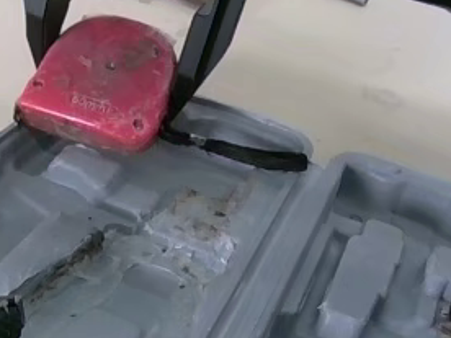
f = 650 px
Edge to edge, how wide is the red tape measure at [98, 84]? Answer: ~2.2 inches
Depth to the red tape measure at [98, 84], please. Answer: ~10.4 inches
